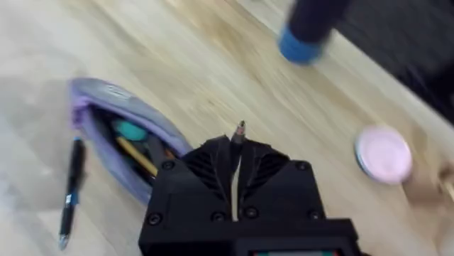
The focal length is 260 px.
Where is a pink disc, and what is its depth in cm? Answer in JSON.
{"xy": [384, 153], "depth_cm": 40.1}
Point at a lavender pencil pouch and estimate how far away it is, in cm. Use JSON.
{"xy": [101, 100], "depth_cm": 30.6}
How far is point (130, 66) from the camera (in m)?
0.42
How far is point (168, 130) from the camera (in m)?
0.29
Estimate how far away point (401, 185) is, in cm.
39.7
